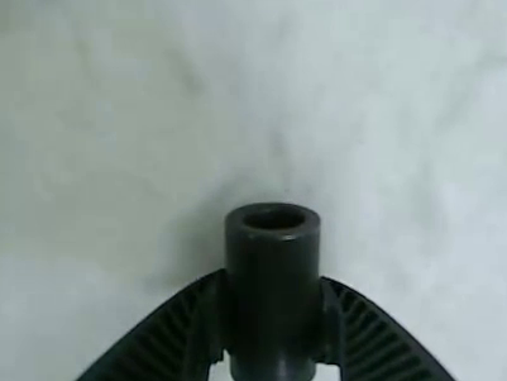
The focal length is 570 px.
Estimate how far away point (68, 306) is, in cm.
14.6
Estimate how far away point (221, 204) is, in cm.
13.8
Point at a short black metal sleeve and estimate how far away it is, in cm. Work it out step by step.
Position in the image: (271, 238)
Edges: (231, 299), (320, 298)
Size in pixels = √((320 - 231)² + (299 - 298)²) = 89 px
Actual size ≈ 1.9 cm
Depth = focal length · actual size / size in pixels = 570 · 1.9 / 89 = 12.2 cm
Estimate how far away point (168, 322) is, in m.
0.11
